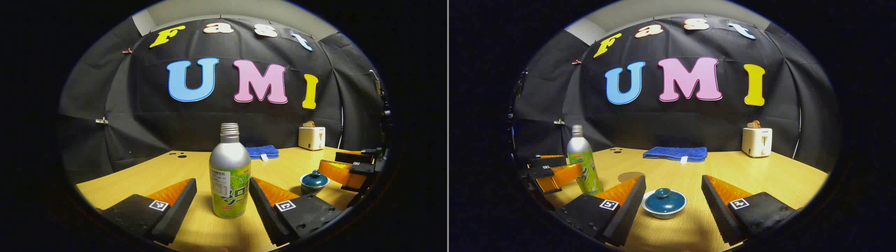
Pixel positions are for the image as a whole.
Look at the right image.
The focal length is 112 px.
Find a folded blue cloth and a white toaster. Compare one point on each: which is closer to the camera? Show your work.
Folded blue cloth: at (676, 153), depth ≈ 64.3 cm
White toaster: at (757, 142), depth ≈ 45.5 cm
Depths: 45.5 < 64.3
Answer: white toaster
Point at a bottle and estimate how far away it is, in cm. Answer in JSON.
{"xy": [583, 160], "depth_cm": 16.9}
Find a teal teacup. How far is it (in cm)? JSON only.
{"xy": [664, 203], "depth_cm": 13.8}
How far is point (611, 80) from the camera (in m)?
0.713
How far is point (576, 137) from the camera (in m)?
0.175
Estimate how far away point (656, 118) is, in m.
0.742
